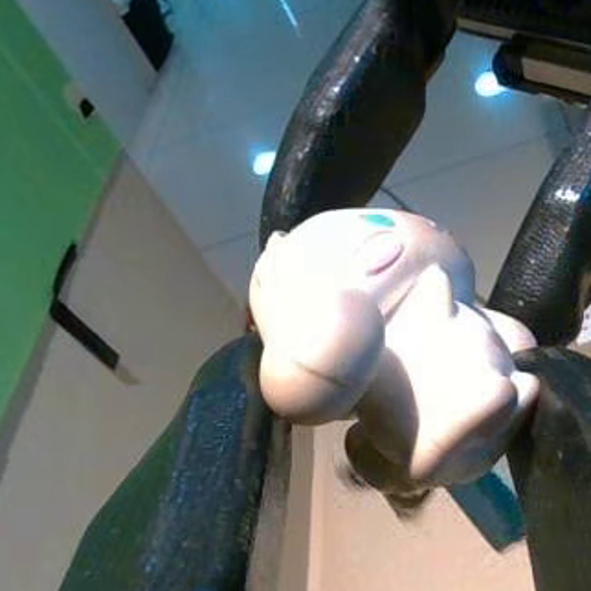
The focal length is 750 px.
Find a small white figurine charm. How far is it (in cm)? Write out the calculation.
Location: (377, 334)
Edges: (266, 250), (509, 434)
Size in the image = sqrt((509 - 266)**2 + (434 - 250)**2) = 305 px
True size ~ 3.6 cm
Distance = focal length * true size / size in the image = 750 * 3.6 / 305 = 8.9 cm
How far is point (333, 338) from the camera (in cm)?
7.9
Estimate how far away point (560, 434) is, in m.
0.081
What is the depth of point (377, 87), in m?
0.143
